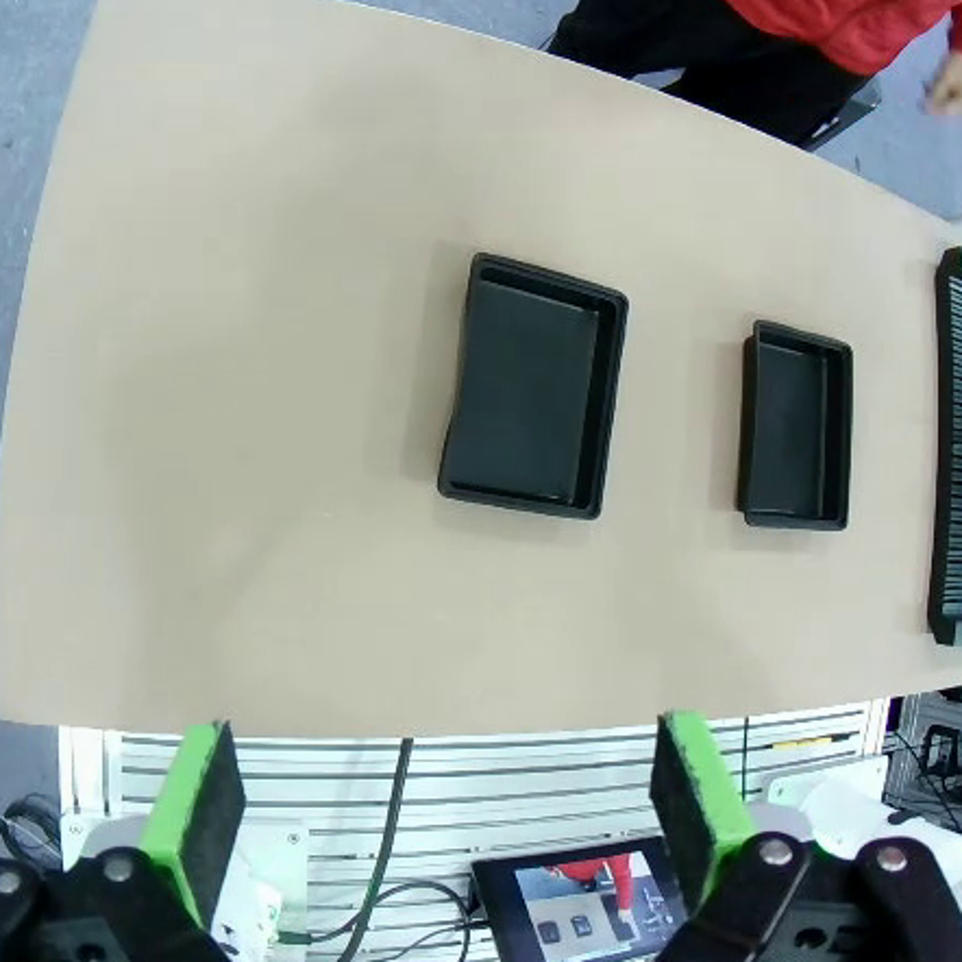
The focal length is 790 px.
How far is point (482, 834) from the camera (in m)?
0.773
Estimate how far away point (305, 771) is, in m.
0.704
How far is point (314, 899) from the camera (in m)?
0.710
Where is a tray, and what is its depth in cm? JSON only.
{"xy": [540, 334], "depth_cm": 62.8}
